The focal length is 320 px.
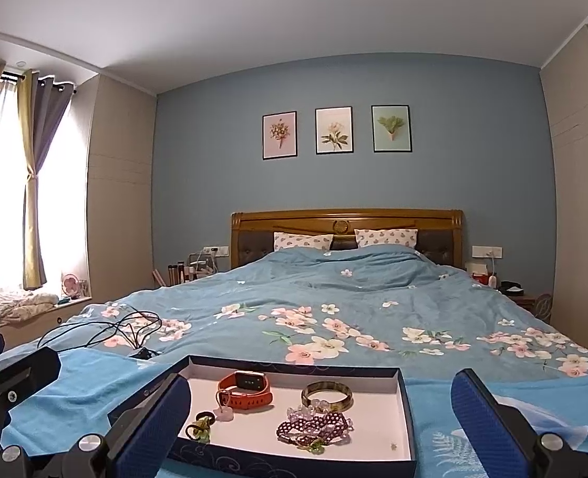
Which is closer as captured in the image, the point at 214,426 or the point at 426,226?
the point at 214,426

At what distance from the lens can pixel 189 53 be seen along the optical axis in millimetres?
2288

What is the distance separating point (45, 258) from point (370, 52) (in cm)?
314.2

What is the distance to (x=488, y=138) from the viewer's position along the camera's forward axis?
2126mm

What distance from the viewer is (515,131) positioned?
2.052 meters

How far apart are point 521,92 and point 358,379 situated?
2834 mm

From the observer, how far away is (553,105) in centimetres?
182.4

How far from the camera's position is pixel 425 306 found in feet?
3.710

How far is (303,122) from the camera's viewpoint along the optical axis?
254.6cm

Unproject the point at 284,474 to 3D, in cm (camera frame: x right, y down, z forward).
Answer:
(-1.1, 18.7, 21.0)

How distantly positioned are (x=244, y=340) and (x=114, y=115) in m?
2.679

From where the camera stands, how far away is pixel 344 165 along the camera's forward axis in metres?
2.461

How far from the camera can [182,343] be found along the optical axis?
0.722 meters

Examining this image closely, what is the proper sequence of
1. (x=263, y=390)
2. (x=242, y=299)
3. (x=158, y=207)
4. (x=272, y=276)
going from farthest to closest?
(x=158, y=207) → (x=272, y=276) → (x=242, y=299) → (x=263, y=390)

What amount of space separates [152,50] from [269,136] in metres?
1.282

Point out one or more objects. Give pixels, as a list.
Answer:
- orange watch [247, 390]
- green bangle [327, 394]

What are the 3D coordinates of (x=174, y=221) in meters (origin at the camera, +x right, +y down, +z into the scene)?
(-1.135, -0.193, 2.924)

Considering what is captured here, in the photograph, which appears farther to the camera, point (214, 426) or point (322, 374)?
point (322, 374)
